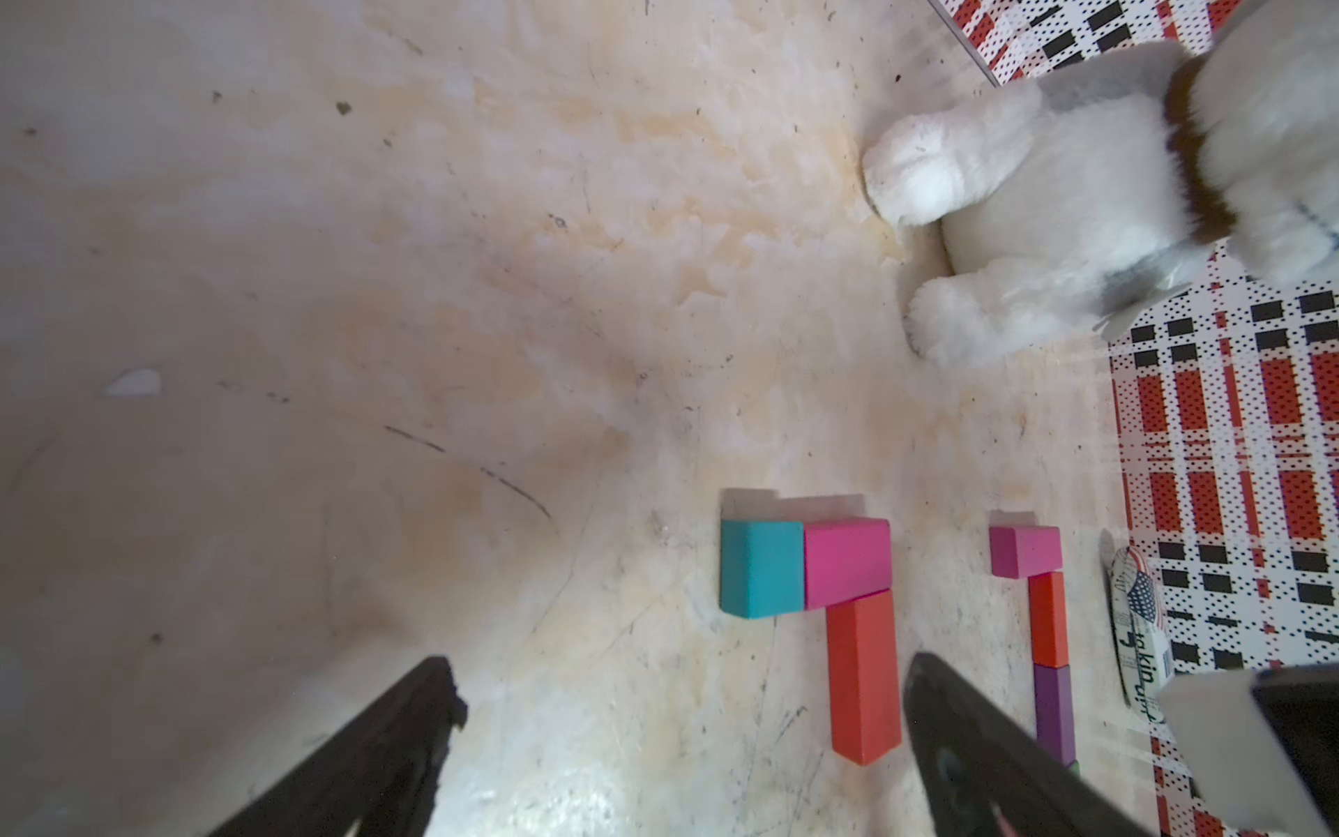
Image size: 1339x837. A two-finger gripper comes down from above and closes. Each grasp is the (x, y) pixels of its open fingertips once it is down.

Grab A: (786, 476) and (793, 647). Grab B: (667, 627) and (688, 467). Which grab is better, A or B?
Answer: A

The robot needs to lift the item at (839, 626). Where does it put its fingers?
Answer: [[810, 637], [833, 490]]

